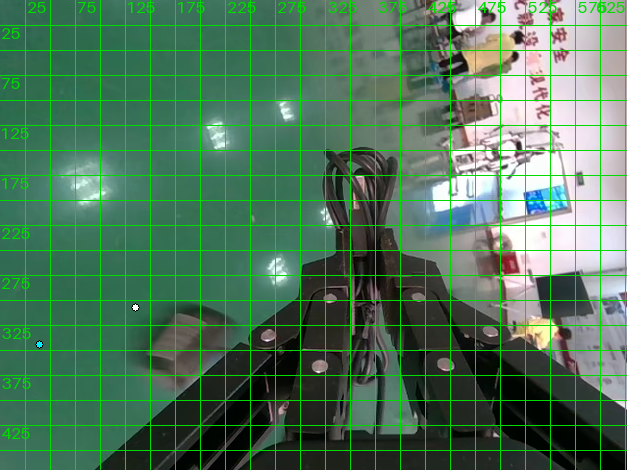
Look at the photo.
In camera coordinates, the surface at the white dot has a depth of 4.2 feet.
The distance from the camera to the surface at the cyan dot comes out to 3.4 feet.
